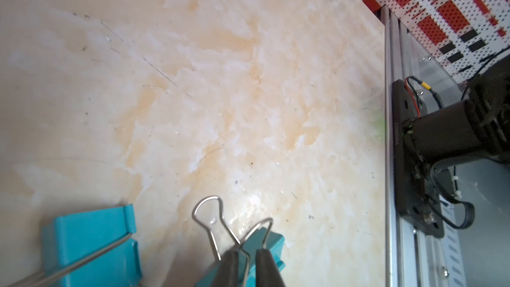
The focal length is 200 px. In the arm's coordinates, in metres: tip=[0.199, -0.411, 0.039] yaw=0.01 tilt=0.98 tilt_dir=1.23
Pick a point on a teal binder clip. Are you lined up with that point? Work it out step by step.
Teal binder clip: pixel (275, 243)
Going straight down, the gripper lands at: (223, 258)
Offset right in the picture ≈ 0.023 m
Offset up in the picture ≈ 0.009 m
Picture right, in the arm's axes = (cos(yaw), sin(yaw)) = (cos(0.01), sin(0.01)) = (1.000, 0.010)
Picture up, in the arm's axes = (-sin(yaw), cos(yaw)) = (-0.010, 1.000)
Move = offset right × picture right + offset up × picture up = 0.023 × (1.000, 0.010) + 0.009 × (-0.010, 1.000) = (0.023, 0.009) m
Goal = tip + move = (0.199, -0.411) + (0.023, 0.009) = (0.222, -0.402) m
Length of the move = √(0.023² + 0.009²) = 0.025 m
Lined up (within 0.02 m)? 0.025 ≥ 0.02, so no
